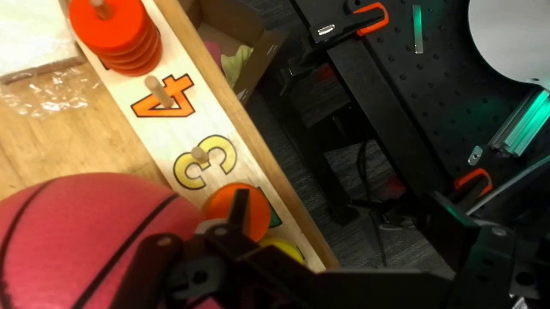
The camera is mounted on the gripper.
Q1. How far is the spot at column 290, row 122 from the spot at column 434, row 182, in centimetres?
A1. approximately 77.1cm

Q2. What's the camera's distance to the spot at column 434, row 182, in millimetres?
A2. approximately 379mm

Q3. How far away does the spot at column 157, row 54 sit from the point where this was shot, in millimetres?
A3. approximately 195mm

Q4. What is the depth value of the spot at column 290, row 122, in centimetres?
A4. approximately 112.1cm

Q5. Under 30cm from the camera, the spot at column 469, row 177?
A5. no

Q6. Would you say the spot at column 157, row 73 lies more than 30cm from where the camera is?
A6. no

